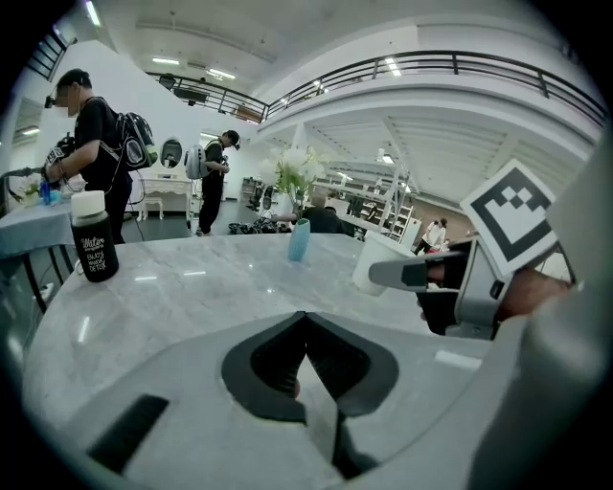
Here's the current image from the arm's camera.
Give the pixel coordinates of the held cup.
(364, 272)

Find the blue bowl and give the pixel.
There isn't a blue bowl in this view.

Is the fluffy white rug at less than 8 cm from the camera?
The camera can't see the fluffy white rug from here.

